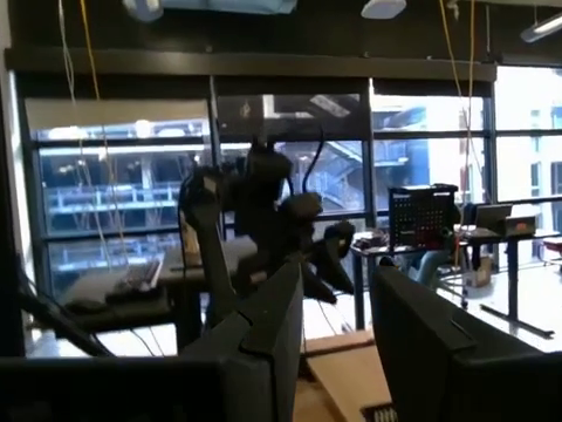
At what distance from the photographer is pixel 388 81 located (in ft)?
13.28

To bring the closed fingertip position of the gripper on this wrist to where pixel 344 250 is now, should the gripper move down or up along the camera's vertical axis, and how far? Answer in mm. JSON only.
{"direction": "down", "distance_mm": 38}

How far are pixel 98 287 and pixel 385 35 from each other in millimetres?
3801

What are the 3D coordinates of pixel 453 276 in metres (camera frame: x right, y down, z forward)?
(1.761, 0.660, 3.748)

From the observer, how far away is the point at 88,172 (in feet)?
11.88

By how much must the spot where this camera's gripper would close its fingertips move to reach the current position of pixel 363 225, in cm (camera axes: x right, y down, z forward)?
(89.1, 14.0, 399.0)

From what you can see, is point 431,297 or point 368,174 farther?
point 368,174

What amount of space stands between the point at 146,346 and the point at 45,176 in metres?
3.24

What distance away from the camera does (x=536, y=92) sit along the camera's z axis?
440.1cm

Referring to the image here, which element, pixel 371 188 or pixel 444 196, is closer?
pixel 444 196

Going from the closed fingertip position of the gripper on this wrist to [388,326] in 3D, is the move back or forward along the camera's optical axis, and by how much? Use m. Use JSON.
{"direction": "back", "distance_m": 0.021}

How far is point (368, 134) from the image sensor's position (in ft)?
13.31

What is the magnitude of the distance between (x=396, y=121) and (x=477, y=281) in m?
1.99

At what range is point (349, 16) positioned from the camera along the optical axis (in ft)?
12.62

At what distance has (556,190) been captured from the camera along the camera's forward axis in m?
4.56

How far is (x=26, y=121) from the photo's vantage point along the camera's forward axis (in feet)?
11.39

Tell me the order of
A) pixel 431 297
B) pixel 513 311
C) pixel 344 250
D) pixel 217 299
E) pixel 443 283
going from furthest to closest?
pixel 443 283, pixel 513 311, pixel 217 299, pixel 344 250, pixel 431 297

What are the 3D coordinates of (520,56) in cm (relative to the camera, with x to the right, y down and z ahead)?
(280.2, -180.3, 423.9)

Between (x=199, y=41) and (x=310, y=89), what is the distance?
1165 millimetres

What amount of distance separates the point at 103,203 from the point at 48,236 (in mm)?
561

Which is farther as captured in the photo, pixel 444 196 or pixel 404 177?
pixel 404 177

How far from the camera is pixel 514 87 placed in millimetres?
4344

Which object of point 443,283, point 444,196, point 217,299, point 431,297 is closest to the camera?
point 431,297

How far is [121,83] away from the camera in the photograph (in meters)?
3.58

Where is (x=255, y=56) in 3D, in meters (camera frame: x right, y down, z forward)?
(-0.238, -1.501, 3.710)

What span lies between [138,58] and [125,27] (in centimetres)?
28.1

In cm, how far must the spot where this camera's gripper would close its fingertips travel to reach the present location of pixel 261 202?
46.1
